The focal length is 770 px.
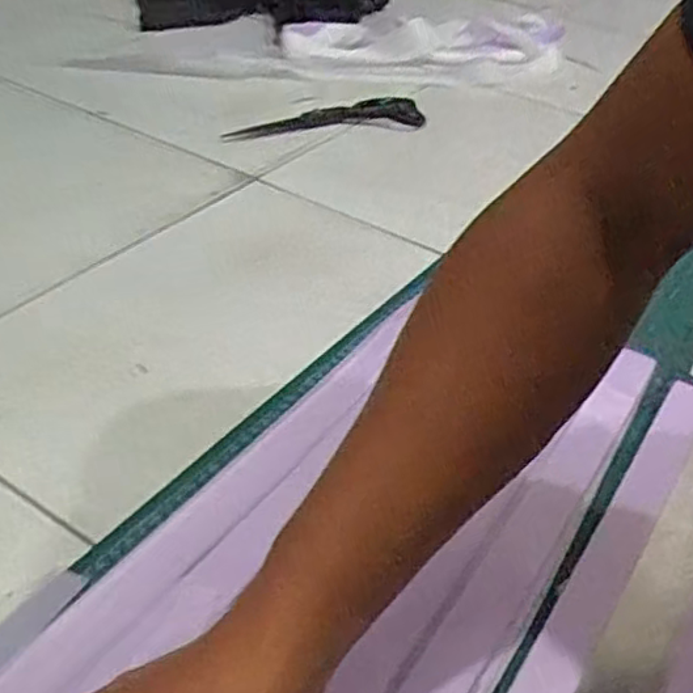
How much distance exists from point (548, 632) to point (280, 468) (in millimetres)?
183

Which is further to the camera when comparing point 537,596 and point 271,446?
point 271,446

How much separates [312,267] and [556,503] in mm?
321

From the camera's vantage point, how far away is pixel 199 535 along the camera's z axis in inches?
17.23

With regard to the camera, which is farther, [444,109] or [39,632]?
[444,109]

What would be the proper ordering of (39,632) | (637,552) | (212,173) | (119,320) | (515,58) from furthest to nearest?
(515,58), (212,173), (119,320), (637,552), (39,632)

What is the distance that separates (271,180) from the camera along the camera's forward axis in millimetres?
799

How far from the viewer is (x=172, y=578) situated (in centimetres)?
41.7

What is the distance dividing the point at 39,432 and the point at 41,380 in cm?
5.0

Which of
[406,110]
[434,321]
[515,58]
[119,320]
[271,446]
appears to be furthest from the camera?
[515,58]

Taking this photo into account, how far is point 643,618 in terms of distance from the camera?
1.336 ft

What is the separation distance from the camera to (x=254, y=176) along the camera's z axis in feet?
2.64

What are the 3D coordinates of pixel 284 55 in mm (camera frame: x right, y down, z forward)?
(-81, -387, 1036)

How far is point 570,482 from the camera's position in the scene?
1.566 feet

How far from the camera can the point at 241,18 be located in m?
1.12

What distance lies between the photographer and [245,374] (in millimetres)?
567

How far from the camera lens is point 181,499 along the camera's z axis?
46.0cm

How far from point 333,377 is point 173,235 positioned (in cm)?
24.8

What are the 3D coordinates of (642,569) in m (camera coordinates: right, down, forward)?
(0.170, 0.128, 0.430)

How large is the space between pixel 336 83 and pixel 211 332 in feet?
1.68

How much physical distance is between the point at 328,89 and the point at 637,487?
67.1 centimetres

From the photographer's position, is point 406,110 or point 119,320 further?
point 406,110

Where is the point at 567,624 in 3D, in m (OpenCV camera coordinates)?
(0.118, 0.148, 0.400)
